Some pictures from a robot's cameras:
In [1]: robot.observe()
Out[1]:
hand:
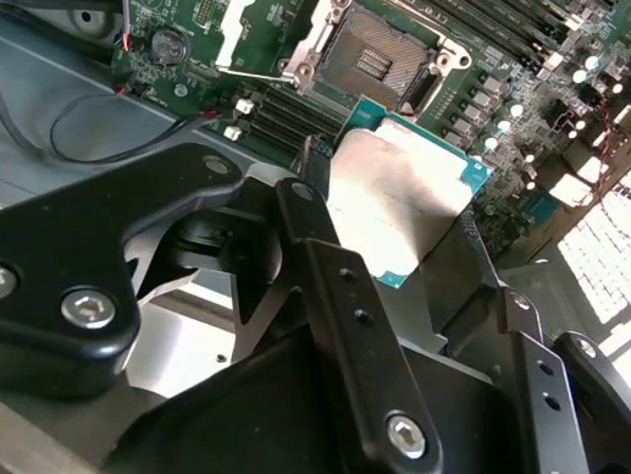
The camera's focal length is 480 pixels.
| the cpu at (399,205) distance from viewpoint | 6.0 inches |
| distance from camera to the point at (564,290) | 11.4 inches |
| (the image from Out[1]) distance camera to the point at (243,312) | 4.5 inches |
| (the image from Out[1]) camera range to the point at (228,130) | 12.0 inches |
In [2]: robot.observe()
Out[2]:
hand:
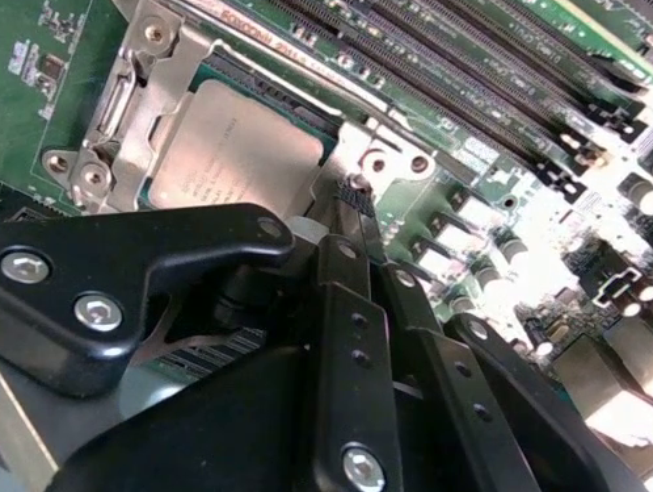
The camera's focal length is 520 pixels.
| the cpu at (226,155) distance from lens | 5.7 inches |
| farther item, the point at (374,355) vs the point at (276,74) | the point at (276,74) |
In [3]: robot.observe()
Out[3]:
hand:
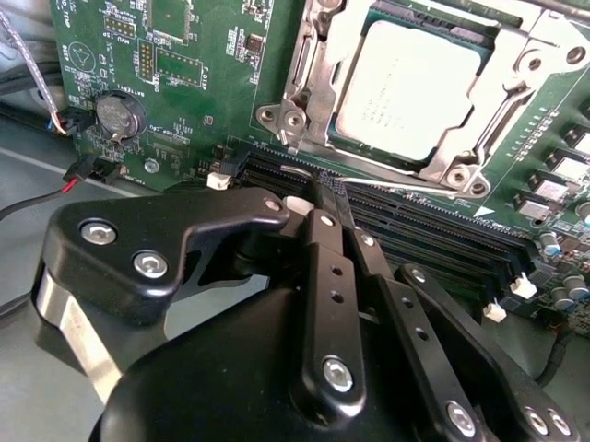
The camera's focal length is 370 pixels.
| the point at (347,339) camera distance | 2.8 inches |
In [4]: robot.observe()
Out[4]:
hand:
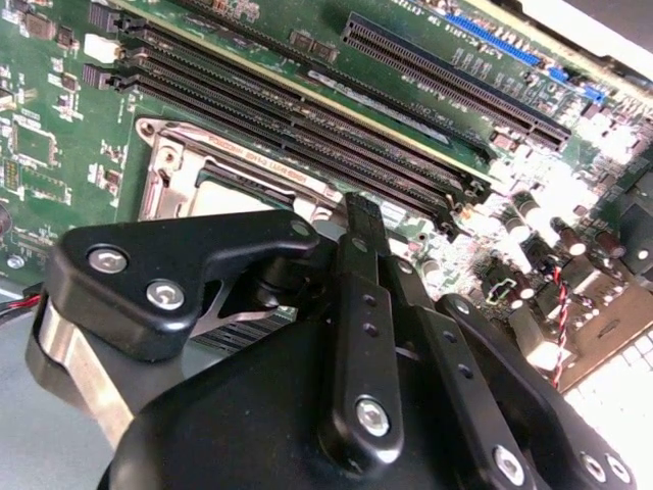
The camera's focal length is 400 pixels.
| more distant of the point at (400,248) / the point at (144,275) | the point at (400,248) |
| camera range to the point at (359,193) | 6.8 inches |
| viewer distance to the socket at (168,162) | 6.5 inches |
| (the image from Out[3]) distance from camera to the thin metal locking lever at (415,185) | 6.2 inches |
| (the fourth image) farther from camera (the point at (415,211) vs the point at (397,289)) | the point at (415,211) |
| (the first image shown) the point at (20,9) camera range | 12.0 inches |
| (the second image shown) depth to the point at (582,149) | 5.6 inches |
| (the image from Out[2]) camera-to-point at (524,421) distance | 4.1 inches |
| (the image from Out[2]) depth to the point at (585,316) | 7.3 inches |
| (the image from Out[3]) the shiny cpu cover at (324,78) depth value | 5.2 inches |
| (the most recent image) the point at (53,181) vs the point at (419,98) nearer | the point at (419,98) |
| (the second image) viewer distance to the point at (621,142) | 5.5 inches |
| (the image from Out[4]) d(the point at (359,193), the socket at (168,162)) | 3.1 inches |
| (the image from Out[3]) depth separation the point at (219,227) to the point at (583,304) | 3.4 inches |
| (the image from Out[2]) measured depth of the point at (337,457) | 2.5 inches |
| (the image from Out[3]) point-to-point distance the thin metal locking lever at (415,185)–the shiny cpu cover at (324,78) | 2.4 inches |
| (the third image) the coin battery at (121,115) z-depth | 6.4 inches |
